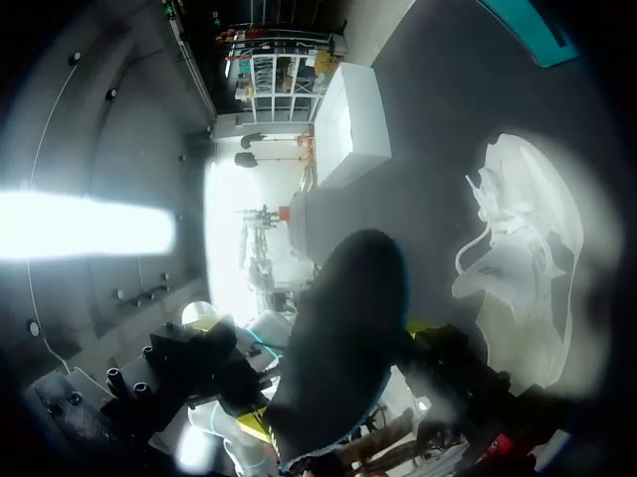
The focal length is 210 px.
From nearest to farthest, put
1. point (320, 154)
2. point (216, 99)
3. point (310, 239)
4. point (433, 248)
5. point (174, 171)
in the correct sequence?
point (433, 248) < point (320, 154) < point (310, 239) < point (174, 171) < point (216, 99)

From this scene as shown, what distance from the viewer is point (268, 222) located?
6.233 ft

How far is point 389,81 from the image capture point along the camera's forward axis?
1.211ft

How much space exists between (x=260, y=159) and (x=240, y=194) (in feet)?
3.162

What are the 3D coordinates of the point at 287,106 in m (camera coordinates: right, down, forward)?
(-0.610, -3.261, 4.334)

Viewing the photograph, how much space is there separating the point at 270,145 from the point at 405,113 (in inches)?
194.79

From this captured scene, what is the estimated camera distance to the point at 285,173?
15.404 ft

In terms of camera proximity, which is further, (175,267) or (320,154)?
(175,267)

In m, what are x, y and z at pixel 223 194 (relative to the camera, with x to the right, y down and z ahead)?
(-2.108, -1.111, 4.602)

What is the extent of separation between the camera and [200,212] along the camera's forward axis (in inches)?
177.85

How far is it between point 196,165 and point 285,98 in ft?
8.904

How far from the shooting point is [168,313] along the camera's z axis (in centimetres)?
318.5

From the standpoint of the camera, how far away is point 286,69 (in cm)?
285.1

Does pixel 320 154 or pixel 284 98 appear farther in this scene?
pixel 284 98

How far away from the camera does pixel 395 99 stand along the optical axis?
0.370m

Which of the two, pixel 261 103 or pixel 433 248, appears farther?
pixel 261 103

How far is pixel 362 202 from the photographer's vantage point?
24.57 inches

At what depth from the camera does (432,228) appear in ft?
1.074

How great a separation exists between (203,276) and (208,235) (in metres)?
1.001

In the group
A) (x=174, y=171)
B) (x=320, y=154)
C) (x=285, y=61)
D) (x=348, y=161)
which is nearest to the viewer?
(x=348, y=161)

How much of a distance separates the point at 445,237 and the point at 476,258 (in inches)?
2.93

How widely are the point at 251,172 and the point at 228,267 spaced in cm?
229.5

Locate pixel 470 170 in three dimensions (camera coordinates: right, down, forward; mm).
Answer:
(226, -101, 225)
